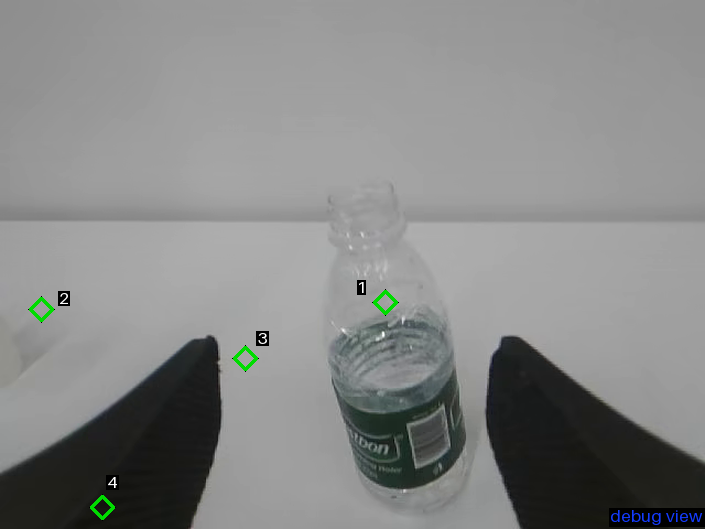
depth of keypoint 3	41.5 cm
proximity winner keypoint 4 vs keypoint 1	keypoint 4
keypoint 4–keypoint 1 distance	18.7 cm
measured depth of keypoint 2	54.7 cm
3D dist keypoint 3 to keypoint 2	26.7 cm
